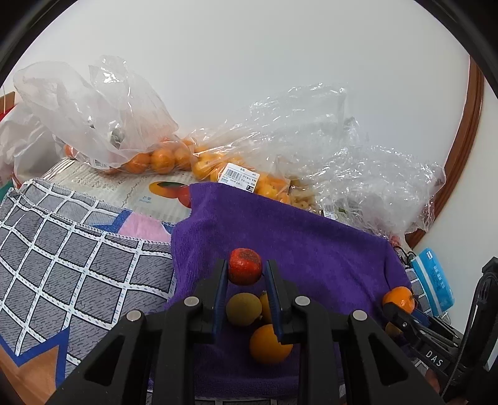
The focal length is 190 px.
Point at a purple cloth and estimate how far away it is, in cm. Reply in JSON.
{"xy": [345, 267], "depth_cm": 24.2}
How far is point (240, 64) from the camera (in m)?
0.257
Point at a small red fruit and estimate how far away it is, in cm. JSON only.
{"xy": [244, 262], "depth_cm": 11.1}
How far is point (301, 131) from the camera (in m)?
0.281
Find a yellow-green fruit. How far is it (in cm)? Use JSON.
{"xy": [242, 308], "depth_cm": 12.9}
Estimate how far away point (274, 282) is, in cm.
9.1
